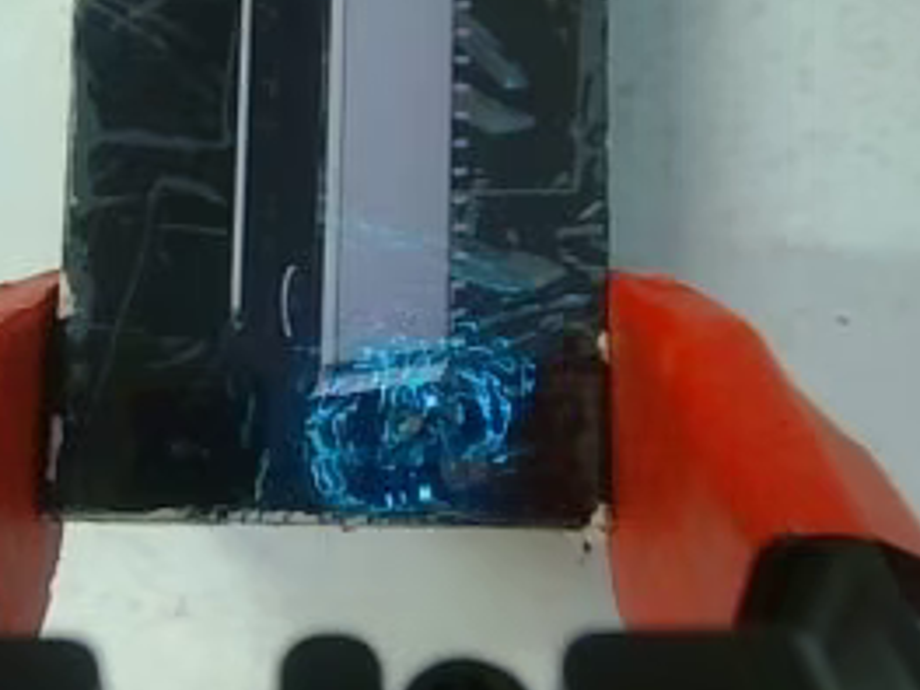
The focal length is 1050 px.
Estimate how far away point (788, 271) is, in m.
0.129
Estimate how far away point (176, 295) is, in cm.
11.1
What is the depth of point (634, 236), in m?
0.135
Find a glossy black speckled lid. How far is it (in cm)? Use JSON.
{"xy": [176, 54], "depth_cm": 11.3}
